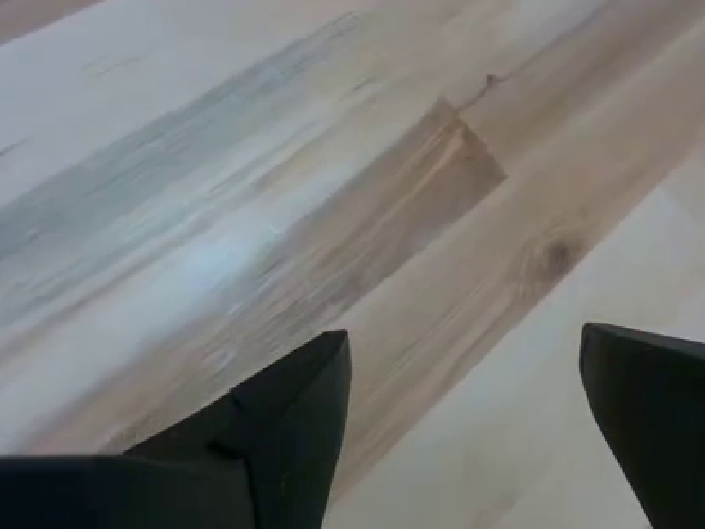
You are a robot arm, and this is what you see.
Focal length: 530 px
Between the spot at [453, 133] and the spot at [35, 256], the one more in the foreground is the spot at [35, 256].
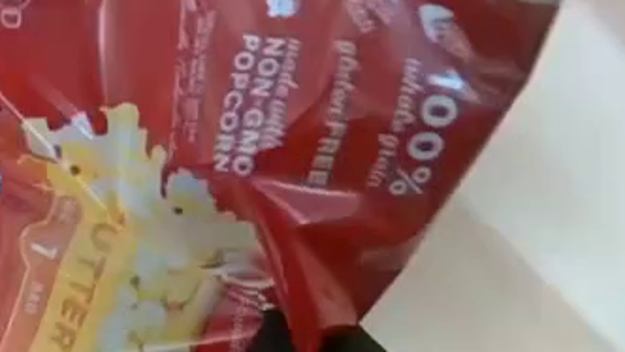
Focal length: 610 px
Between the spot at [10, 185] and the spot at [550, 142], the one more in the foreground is the spot at [10, 185].
